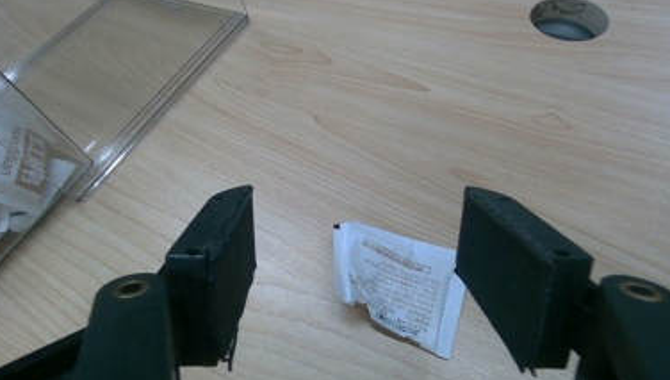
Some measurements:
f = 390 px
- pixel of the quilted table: Can't see any quilted table
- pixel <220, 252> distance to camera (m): 0.07
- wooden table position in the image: <446, 109>
